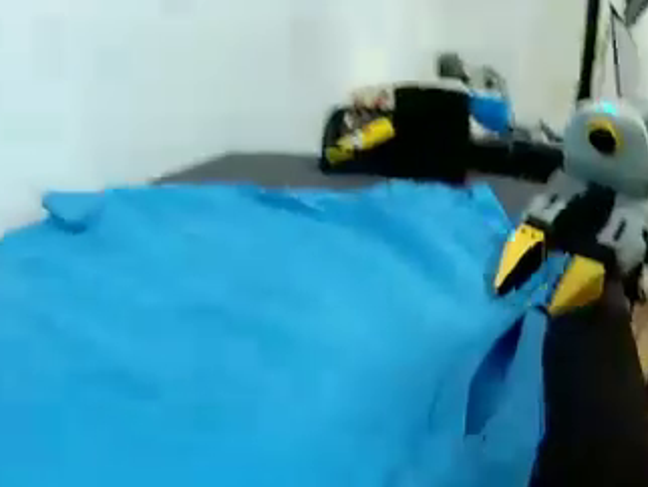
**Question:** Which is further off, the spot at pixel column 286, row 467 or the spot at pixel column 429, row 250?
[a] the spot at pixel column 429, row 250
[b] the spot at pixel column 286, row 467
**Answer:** a

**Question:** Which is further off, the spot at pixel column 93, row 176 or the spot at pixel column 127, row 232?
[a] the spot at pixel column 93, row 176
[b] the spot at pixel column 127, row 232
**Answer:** a

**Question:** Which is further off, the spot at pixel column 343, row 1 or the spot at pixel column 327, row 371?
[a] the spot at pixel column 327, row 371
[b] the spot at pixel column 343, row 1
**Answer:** b

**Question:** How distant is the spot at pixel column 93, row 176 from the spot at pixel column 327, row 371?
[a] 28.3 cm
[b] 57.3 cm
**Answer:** b

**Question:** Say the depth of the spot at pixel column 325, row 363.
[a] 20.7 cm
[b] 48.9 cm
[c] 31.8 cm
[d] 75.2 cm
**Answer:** a

